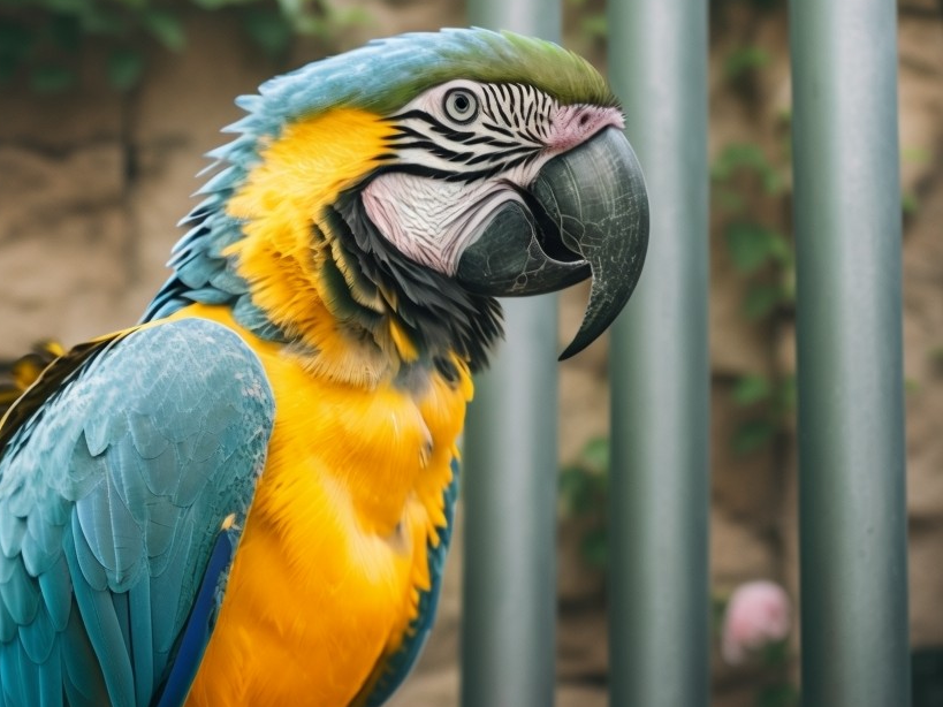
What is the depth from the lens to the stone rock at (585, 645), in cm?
264.8
